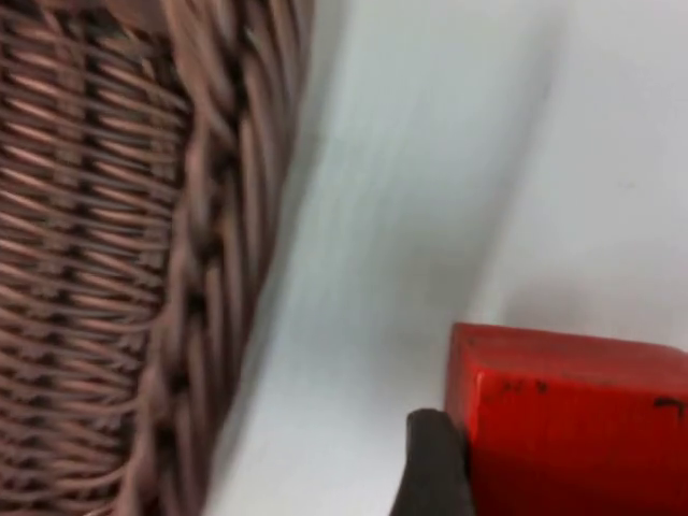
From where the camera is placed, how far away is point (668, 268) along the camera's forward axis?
159 millimetres

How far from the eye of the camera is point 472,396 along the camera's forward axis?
0.103 m

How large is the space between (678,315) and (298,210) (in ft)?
0.318

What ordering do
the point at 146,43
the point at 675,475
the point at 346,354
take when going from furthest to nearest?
1. the point at 346,354
2. the point at 146,43
3. the point at 675,475

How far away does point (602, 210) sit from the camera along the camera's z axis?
6.28 inches

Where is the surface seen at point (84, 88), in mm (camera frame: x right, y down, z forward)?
(-61, -45, 157)

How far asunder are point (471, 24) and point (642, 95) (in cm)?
4.3

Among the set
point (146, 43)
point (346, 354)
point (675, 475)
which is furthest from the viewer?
point (346, 354)

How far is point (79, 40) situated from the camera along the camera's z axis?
0.508 feet

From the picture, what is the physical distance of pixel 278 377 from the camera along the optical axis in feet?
0.575

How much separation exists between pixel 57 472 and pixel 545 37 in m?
0.164

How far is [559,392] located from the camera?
3.97 inches

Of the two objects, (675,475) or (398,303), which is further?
(398,303)

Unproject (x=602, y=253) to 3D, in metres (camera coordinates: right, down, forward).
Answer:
(0.063, -0.006, 0.161)

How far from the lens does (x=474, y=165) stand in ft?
0.531

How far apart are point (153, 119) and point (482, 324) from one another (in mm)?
93

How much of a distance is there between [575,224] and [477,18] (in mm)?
55

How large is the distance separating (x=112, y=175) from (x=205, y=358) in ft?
0.225

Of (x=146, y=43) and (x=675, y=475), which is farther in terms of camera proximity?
(x=146, y=43)

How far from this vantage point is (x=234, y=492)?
18.1 centimetres

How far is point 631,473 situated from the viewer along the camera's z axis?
0.330 feet

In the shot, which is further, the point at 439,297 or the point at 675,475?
the point at 439,297

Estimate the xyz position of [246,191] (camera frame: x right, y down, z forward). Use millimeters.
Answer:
(-16, -14, 106)
